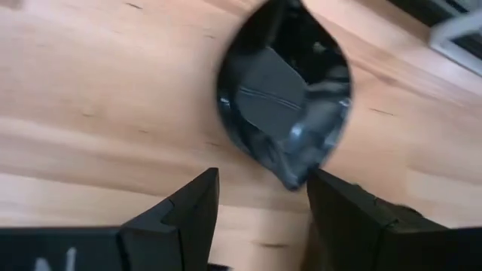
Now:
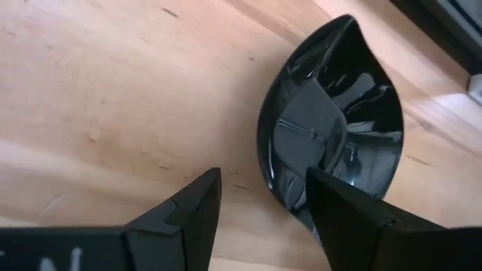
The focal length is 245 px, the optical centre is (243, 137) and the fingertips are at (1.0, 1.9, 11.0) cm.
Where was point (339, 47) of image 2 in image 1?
[284, 18]
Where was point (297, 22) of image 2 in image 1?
[249, 1]
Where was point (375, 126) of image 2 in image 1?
[327, 84]
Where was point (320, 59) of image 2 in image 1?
[268, 30]
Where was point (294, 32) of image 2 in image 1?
[246, 9]
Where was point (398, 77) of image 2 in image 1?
[354, 39]
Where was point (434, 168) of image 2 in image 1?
[397, 117]
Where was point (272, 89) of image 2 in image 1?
[226, 60]
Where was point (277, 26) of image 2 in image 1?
[230, 6]
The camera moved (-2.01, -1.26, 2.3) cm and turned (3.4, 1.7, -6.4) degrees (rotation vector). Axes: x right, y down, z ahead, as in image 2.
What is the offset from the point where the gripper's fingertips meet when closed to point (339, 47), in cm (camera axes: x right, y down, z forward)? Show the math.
Same point in image 1: (284, 18)
Lens distortion: small
Corrected for the turn = (284, 18) rotated by (-3.4, -1.7, 6.4) degrees = (287, 41)
Shift in x = 287 − 339 = -52 px
Pixels from centre = 287 − 243 = 44 px
Depth = (focal length × move right − pixels from centre × move ahead) ÷ shift = (245 × (-2.01) − 44 × 2.3) ÷ (-52) = (-492.45 − 101.2) ÷ (-52) = -593.65 ÷ (-52) = 11.4 cm
Right of the camera = (x − centre x) × depth ÷ focal length = (339 − 243) × 11.4 ÷ 245 = 4.5 cm
Down from the camera = (y − centre y) × depth ÷ focal length = (47 − 137) × 11.4 ÷ 245 = -4.2 cm
Offset = (right, down, depth) − fingertips = (4.5, -4.2, 11.4) − (1.0, 1.9, 11.0) = (3.5, -6.1, 0.4) cm
Between the fingers? no
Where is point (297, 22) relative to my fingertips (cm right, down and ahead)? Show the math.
Same point in image 1: (249, 1)
Lens distortion: small
Corrected for the turn = (249, 1) rotated by (-3.4, -1.7, 6.4) degrees = (256, 21)
Shift in x = 256 − 297 = -41 px
Pixels from centre = 256 − 243 = 13 px
Depth = (focal length × move right − pixels from centre × move ahead) ÷ shift = (245 × (-2.01) − 13 × 2.3) ÷ (-41) = (-492.45 − 29.9) ÷ (-41) = -522.35 ÷ (-41) = 12.7 cm
Right of the camera = (x − centre x) × depth ÷ focal length = (297 − 243) × 12.7 ÷ 245 = 2.8 cm
Down from the camera = (y − centre y) × depth ÷ focal length = (22 − 137) × 12.7 ÷ 245 = -6.0 cm
Offset = (right, down, depth) − fingertips = (2.8, -6.0, 12.7) − (1.0, 1.9, 11.0) = (1.8, -7.9, 1.7) cm
Between the fingers? no
